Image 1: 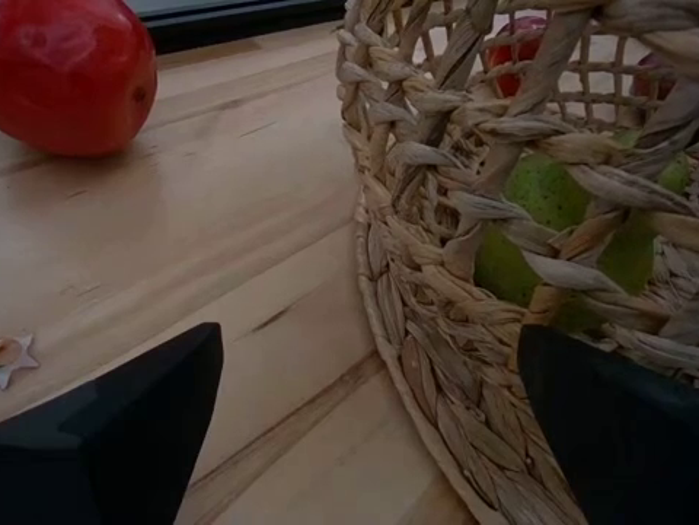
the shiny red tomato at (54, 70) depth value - 0.198 meters
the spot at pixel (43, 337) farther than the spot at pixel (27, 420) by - 0.122 meters
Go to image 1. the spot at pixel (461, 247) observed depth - 0.121 meters
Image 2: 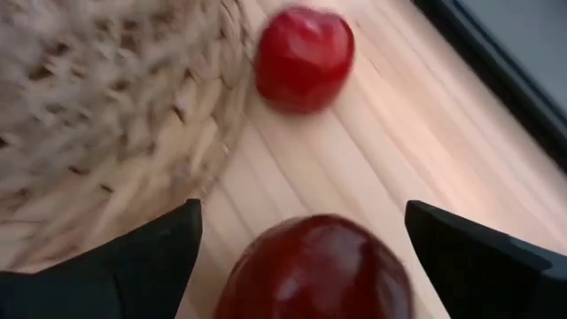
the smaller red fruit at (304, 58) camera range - 0.158 meters
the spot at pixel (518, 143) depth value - 0.218 meters
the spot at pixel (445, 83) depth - 0.227 meters
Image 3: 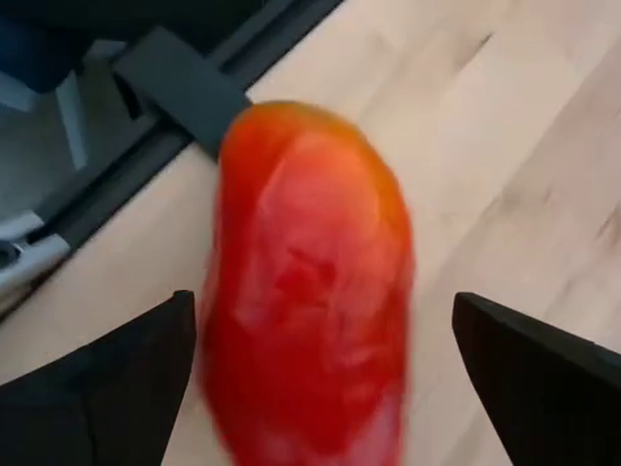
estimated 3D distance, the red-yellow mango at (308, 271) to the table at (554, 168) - 0.138 meters
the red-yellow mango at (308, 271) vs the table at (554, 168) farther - The table
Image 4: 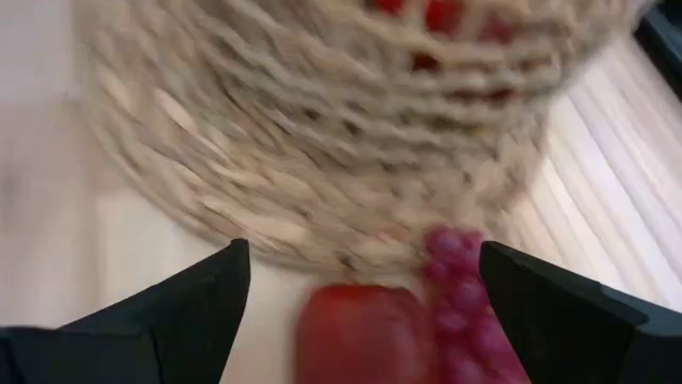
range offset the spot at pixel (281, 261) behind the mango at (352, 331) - 0.062 meters
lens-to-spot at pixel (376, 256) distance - 0.214 meters
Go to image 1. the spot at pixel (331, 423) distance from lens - 0.187 meters
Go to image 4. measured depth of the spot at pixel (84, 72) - 0.228 meters
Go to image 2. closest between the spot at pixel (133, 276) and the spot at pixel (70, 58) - The spot at pixel (133, 276)
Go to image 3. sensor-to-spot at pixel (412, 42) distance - 0.181 meters
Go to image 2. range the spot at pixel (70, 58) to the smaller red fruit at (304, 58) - 0.107 meters
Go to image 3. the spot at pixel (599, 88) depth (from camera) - 0.201 meters
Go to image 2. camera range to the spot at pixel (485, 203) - 0.196 meters
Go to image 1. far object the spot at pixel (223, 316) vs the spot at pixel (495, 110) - The spot at pixel (223, 316)
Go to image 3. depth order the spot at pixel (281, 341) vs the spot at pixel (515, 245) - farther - The spot at pixel (515, 245)
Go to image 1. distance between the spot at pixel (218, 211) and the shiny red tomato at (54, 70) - 0.094 meters
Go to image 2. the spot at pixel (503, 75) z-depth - 0.222 meters
